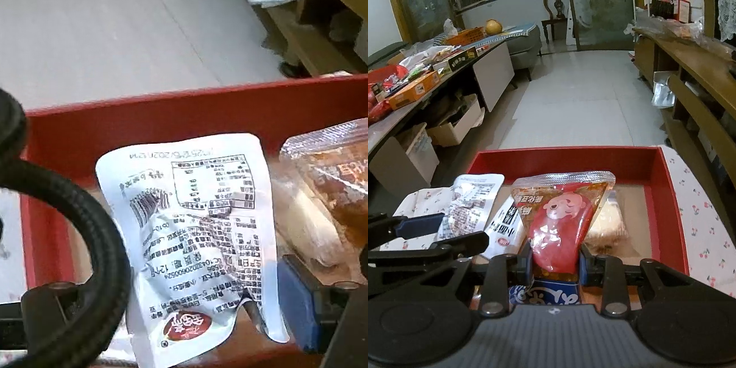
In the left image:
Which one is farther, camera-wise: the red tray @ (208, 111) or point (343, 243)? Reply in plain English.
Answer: Of the red tray @ (208, 111) and point (343, 243), the more distant from the viewpoint is the red tray @ (208, 111).
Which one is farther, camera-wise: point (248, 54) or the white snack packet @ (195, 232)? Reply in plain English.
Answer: Of point (248, 54) and the white snack packet @ (195, 232), the more distant from the viewpoint is point (248, 54).
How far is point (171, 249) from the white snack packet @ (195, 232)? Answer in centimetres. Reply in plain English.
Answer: The 3D distance between point (171, 249) and the white snack packet @ (195, 232) comes to 1.0 cm.
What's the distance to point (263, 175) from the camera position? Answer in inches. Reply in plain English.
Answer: The distance from the camera to point (263, 175) is 6.5 in.
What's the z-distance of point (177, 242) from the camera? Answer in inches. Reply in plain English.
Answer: The estimated depth of point (177, 242) from the camera is 5.8 in.
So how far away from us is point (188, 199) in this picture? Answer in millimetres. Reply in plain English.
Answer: In camera coordinates, point (188, 199) has a depth of 156 mm.
